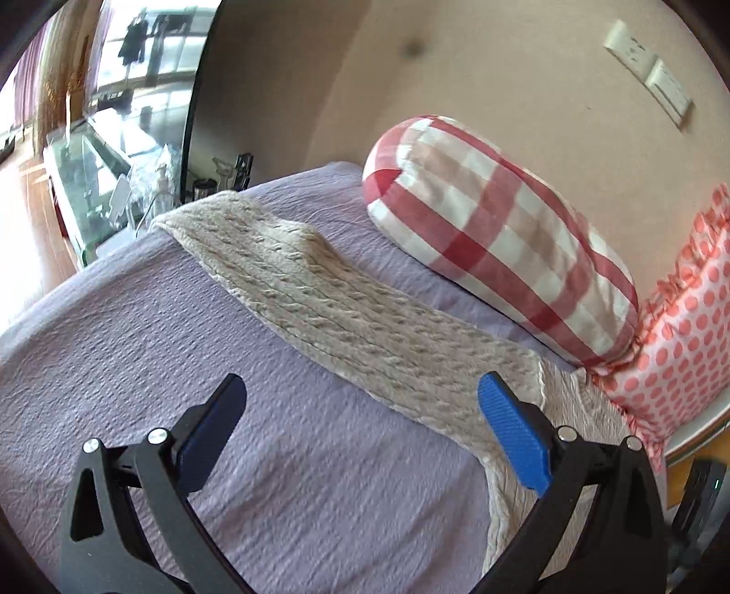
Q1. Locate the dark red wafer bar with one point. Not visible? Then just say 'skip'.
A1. skip

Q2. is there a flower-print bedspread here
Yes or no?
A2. No

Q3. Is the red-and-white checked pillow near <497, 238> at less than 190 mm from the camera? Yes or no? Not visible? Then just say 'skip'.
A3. No

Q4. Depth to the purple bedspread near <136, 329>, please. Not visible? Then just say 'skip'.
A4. That's 141 mm.

